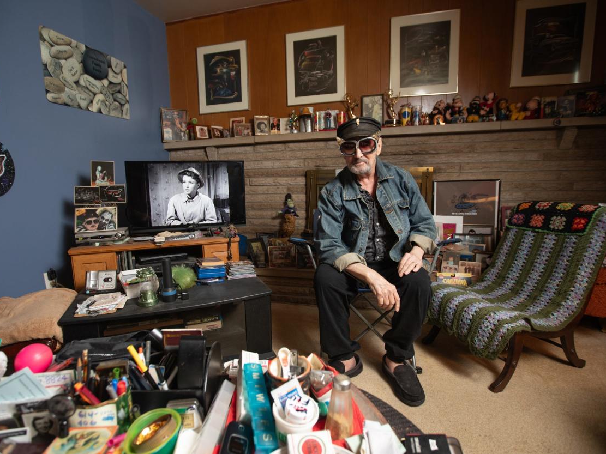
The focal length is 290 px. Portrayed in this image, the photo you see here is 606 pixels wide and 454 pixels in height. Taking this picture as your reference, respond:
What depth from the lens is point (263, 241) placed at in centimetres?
288

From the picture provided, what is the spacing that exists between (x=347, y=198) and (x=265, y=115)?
1.65 m

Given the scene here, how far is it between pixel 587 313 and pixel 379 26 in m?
2.74

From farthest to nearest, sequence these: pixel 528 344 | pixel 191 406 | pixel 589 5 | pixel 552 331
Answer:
pixel 589 5 > pixel 528 344 > pixel 552 331 > pixel 191 406

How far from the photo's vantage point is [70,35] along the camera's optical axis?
83.4 inches

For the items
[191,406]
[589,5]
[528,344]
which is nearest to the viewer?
[191,406]

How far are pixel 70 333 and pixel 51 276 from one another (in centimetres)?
83

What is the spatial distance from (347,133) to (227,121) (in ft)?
6.08

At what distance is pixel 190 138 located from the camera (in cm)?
311

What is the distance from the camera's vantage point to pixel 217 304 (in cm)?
157

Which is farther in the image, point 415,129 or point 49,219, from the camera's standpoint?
point 415,129

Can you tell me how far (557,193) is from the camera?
2468 mm

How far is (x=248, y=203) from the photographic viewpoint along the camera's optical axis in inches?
119

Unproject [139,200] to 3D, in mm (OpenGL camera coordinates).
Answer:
(-1288, 207, -2264)

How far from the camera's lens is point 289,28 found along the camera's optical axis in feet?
9.07

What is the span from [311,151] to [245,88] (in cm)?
95

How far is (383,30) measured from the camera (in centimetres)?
259

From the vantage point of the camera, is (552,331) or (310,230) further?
(310,230)

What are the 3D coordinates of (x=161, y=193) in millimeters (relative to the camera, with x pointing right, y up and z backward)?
(-1141, 272, -2309)

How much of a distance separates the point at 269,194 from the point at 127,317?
1.79 m

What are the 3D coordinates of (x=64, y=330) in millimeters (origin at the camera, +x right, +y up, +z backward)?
(-1178, -510, -1406)

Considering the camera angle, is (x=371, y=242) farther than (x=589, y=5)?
No

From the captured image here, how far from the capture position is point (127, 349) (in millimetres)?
840
